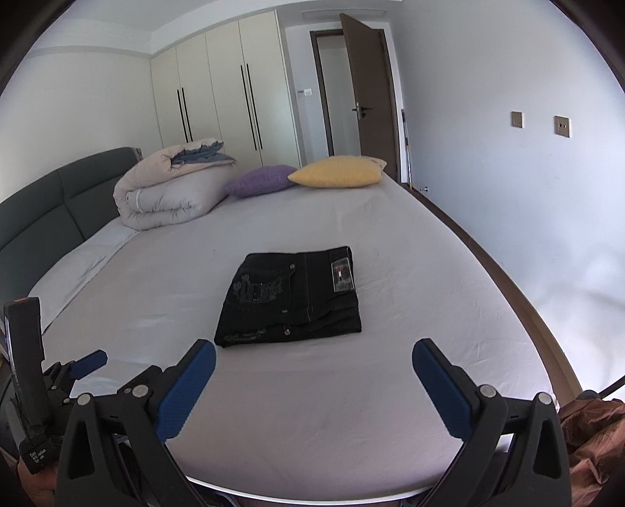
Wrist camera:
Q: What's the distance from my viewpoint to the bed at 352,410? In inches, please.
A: 9.3 inches
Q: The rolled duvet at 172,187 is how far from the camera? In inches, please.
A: 40.4 inches
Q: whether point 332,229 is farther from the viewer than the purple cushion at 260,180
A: no
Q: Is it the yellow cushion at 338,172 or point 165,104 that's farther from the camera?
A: point 165,104
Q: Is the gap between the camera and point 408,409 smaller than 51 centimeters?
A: yes
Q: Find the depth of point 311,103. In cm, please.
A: 246.3 centimeters
